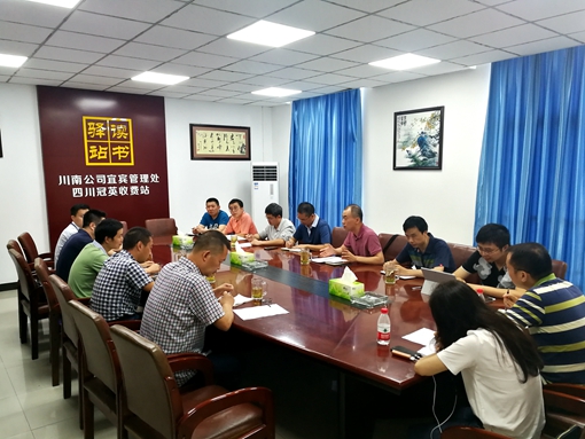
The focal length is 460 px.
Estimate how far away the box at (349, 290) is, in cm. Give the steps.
Endpoints: (328, 287), (364, 292)
Real span ≈ 24.7 cm
Apparent span = √((364 − 328)² + (292 − 287)²) = 36 px
Depth = focal length × real span / apparent span = 460 × 24.7 / 36 = 315.6 cm
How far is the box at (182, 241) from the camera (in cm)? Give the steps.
Endpoints: (172, 240), (193, 241)
Real span ≈ 23.5 cm
Apparent span = √((193 − 172)² + (241 − 240)²) = 21 px
Depth = focal length × real span / apparent span = 460 × 23.5 / 21 = 514.8 cm
